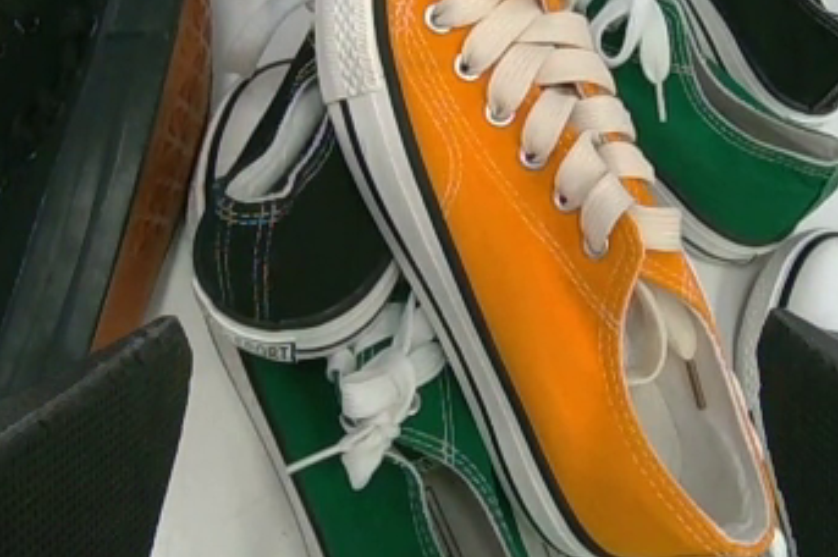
would 6cm of forward travel leave the gripper short of the orange shoe near column 480, row 118 yes
would 2cm of forward travel leave the gripper short of the green shoe near column 372, row 440 yes
How far across, left or right, is the green shoe near column 372, row 440 from the jaws, in centimeters? left: 3.0cm
Sideways distance, fingertips to the orange shoe near column 480, row 118, in centimeters? right: 0.4cm
